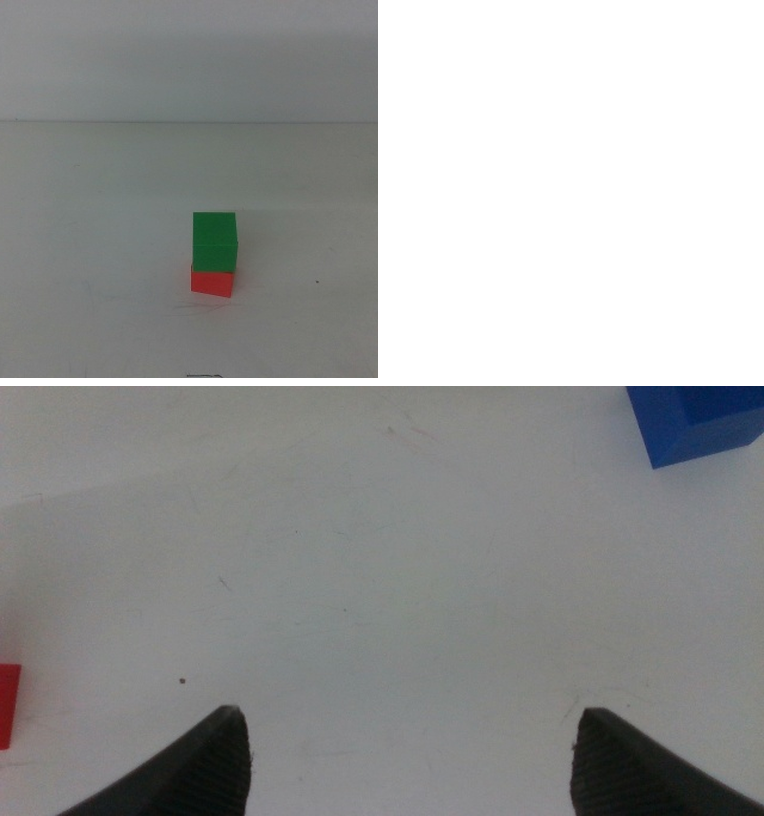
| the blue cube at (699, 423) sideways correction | right: 133 mm |
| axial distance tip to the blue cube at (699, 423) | 152 mm |
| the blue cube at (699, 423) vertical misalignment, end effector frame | up: 64 mm |
